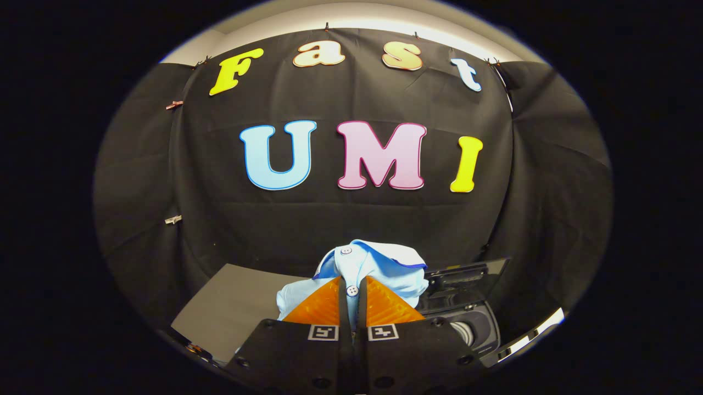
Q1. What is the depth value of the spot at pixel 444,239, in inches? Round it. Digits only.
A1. 32

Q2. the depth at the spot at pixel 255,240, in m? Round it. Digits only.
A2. 0.76

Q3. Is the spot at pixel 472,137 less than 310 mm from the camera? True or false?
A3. False.

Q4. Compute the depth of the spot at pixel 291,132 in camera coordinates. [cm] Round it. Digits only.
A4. 61

